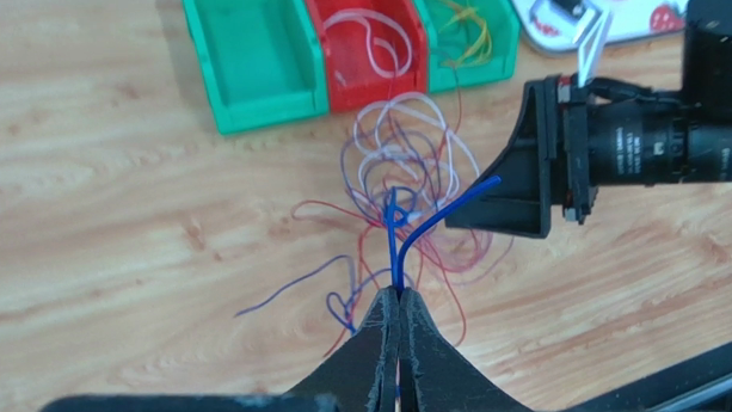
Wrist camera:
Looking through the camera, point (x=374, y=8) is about 676 millimetres away.
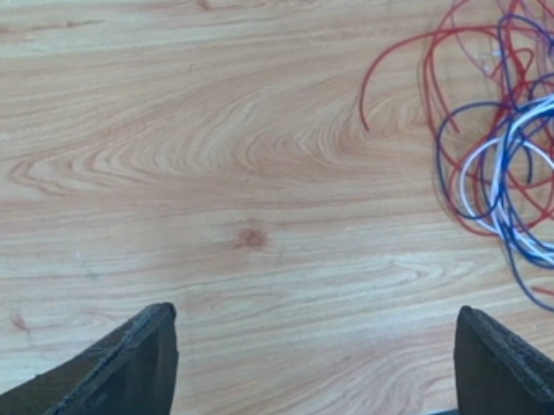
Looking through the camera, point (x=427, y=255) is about 415 millimetres away.
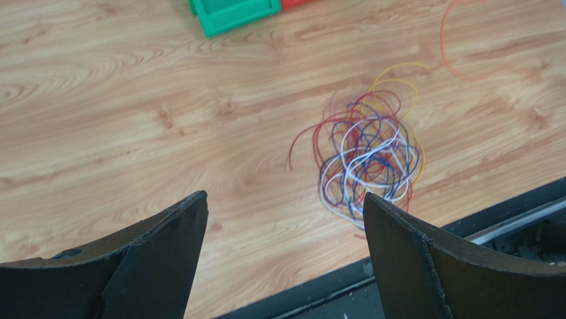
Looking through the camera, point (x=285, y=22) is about 468 millimetres away.
